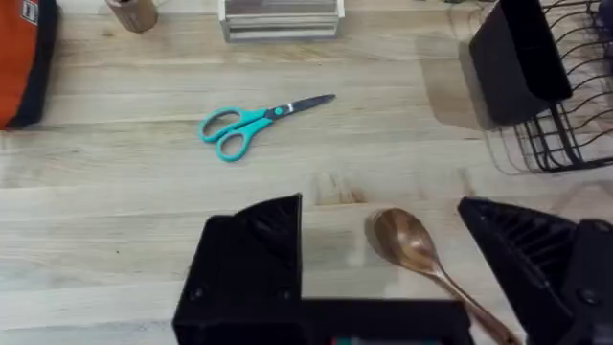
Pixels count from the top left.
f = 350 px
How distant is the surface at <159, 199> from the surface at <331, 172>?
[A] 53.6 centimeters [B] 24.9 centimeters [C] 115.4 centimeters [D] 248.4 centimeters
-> [B] 24.9 centimeters
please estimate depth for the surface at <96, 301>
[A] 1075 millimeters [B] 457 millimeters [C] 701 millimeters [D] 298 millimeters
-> [B] 457 millimeters
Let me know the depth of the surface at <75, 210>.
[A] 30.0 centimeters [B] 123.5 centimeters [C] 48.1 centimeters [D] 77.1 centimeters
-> [C] 48.1 centimeters
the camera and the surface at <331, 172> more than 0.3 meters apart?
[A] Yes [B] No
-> [A] Yes
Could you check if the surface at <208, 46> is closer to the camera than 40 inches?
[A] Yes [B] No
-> [A] Yes
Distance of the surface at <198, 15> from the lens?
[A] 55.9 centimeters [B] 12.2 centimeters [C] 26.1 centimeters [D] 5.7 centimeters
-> [A] 55.9 centimeters
